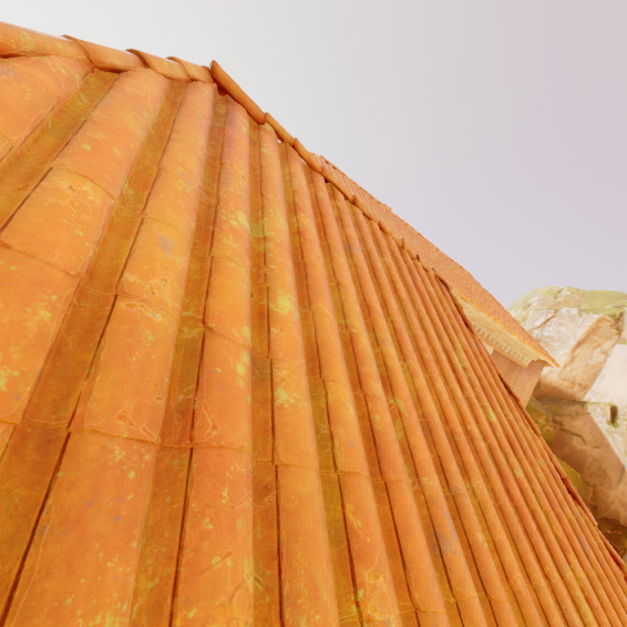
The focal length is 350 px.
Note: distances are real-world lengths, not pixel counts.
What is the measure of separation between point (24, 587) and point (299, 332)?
1063mm

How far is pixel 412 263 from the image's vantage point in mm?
3737

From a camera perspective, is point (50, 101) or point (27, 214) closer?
point (27, 214)

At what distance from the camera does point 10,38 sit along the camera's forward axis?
4.02 feet

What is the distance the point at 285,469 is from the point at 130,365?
0.51 meters

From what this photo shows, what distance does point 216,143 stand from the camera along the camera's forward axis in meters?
2.07

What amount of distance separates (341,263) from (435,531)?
4.96 ft

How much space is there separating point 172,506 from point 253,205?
154cm

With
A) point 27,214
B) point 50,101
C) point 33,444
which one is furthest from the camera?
point 50,101

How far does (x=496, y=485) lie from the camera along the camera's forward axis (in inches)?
78.6

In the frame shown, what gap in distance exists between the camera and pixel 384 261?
3062 mm

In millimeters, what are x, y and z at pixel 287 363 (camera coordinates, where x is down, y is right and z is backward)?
(185, -92, -1292)

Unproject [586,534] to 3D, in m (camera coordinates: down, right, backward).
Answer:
(1.80, 2.22, -2.73)

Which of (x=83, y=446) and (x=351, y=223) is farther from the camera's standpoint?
(x=351, y=223)

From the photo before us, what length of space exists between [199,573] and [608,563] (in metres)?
3.67

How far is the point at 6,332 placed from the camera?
0.73 m

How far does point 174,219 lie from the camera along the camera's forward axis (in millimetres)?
1310

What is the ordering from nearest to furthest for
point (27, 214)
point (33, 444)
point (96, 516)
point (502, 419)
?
point (96, 516)
point (33, 444)
point (27, 214)
point (502, 419)

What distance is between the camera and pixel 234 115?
2394 mm

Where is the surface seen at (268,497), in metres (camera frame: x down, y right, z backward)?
(0.51, -0.12, -0.97)

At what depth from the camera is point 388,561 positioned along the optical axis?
1102 mm

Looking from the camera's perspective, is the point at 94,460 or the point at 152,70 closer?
the point at 94,460

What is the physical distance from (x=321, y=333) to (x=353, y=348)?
243mm
